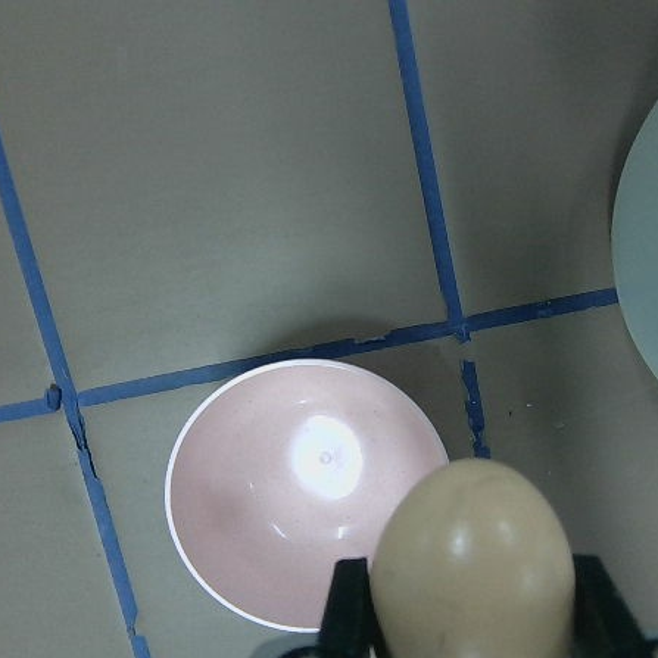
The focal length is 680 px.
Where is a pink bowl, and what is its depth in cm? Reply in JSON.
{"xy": [293, 464], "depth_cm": 40.8}
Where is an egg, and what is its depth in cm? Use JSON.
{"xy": [473, 580], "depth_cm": 13.7}
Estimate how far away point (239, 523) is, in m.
0.394
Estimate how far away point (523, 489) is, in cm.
15.4
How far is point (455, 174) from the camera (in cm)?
39.0
